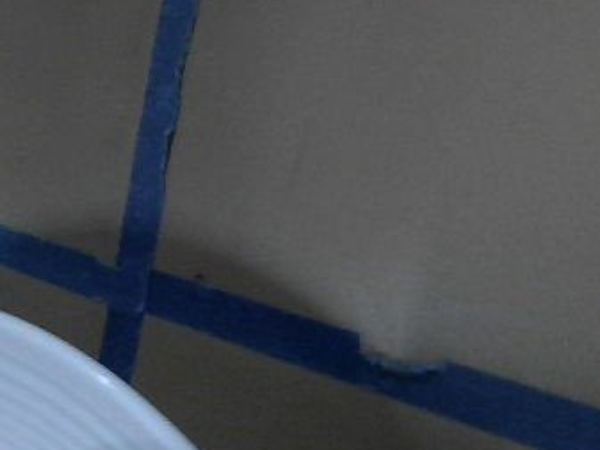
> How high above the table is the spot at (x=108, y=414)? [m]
0.032 m
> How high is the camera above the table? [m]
0.144 m
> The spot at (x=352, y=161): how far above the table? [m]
0.000 m
